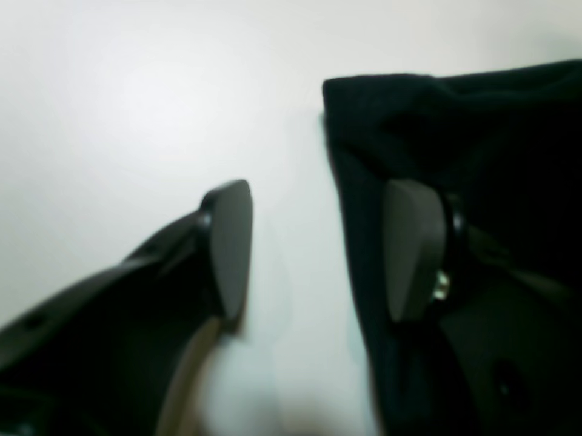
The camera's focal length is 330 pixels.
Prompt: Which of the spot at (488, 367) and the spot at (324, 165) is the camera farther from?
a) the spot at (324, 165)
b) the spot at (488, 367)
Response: a)

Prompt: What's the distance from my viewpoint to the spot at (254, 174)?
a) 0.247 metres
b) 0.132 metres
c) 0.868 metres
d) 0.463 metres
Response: b)

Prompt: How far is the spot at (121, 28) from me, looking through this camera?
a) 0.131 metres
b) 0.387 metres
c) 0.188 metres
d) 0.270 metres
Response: a)

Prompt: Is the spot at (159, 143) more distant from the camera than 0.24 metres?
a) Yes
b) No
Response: b)

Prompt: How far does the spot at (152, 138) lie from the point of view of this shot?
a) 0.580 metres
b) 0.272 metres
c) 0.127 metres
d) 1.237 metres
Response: c)

